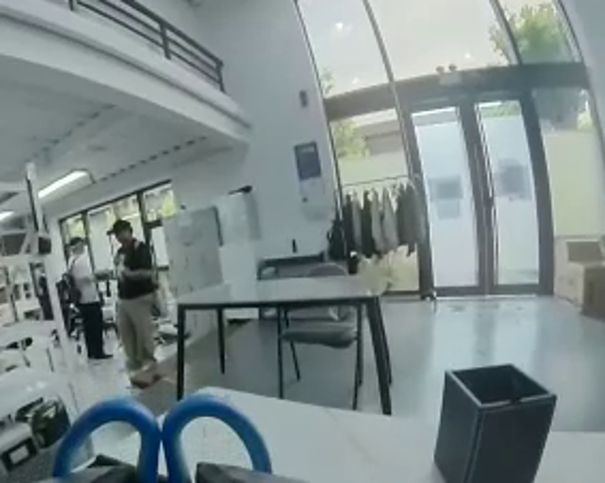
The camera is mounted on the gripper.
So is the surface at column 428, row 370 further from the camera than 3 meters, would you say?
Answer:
no
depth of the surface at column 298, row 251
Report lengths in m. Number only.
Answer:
4.42
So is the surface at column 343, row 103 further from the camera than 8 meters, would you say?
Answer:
no
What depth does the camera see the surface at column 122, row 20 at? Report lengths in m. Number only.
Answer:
2.70
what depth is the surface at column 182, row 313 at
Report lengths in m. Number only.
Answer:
1.70
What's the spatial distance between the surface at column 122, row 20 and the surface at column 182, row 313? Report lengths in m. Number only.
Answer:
3.07
